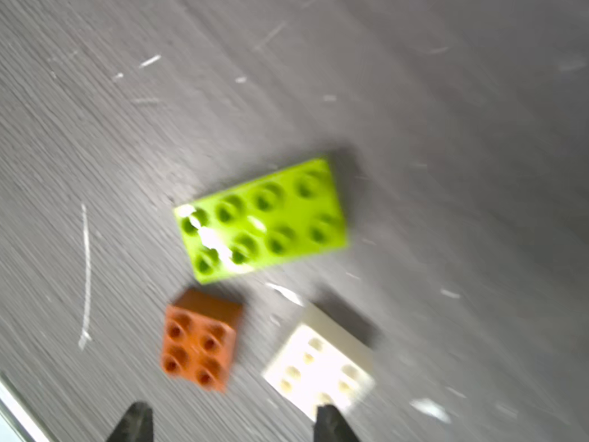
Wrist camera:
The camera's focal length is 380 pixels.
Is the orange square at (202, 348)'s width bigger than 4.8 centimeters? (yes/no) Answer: no
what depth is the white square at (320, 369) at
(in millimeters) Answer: Roughly 148 millimeters.
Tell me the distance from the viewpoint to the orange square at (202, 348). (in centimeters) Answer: That's 16 centimeters.
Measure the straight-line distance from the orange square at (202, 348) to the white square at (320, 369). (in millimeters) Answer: Around 49 millimeters, point to point.
